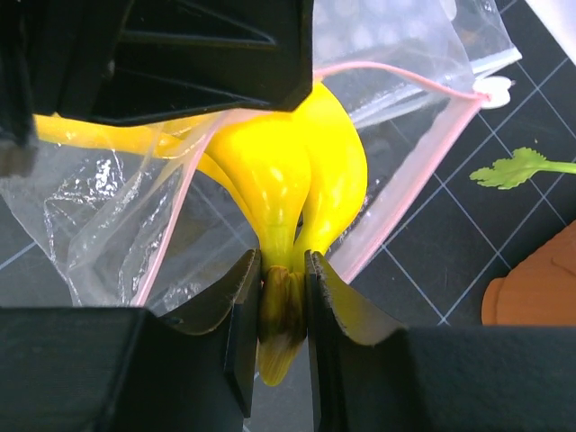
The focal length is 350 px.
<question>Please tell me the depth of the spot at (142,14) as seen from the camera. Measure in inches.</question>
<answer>2.6 in</answer>
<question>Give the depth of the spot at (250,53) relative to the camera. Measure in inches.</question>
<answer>3.8 in</answer>
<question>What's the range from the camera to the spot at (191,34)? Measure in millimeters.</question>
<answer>75 mm</answer>
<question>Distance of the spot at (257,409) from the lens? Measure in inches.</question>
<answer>12.5 in</answer>
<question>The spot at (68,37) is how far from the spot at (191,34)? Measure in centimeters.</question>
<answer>2.5 cm</answer>
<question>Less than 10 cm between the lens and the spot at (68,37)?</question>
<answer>yes</answer>
